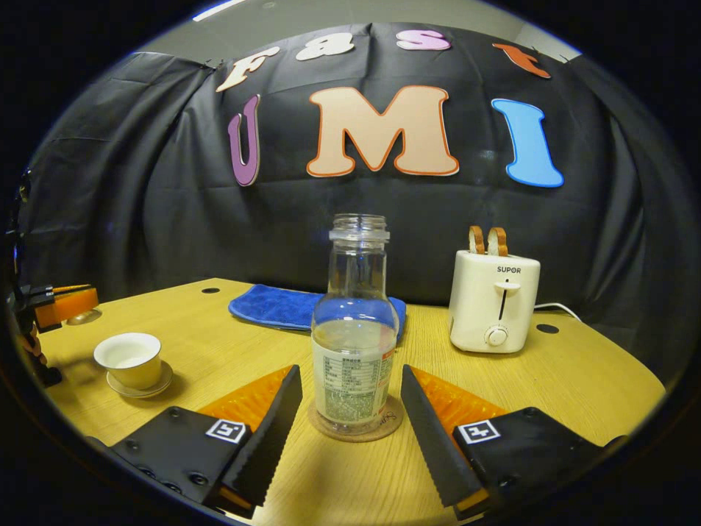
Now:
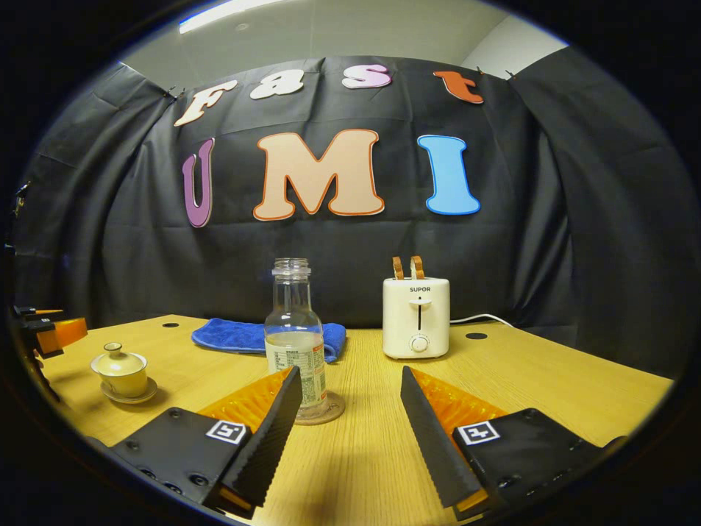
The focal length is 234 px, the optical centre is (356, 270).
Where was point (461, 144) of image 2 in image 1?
[539, 113]
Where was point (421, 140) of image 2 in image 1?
[496, 103]
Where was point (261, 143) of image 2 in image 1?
[314, 97]
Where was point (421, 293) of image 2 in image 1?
[509, 274]
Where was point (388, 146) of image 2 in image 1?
[459, 105]
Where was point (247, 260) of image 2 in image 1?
[299, 219]
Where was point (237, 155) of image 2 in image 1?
[287, 112]
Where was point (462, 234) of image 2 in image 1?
[544, 208]
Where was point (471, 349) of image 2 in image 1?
[543, 345]
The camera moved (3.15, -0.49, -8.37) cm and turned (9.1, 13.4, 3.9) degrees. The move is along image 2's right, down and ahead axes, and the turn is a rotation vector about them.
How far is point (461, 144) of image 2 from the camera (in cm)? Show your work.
In image 1: (539, 113)
Lens distortion: too large to triangulate
Estimated depth ≈ 61.8 cm
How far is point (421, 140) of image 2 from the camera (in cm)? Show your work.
In image 1: (496, 103)
Lens distortion: too large to triangulate
Estimated depth ≈ 63.1 cm
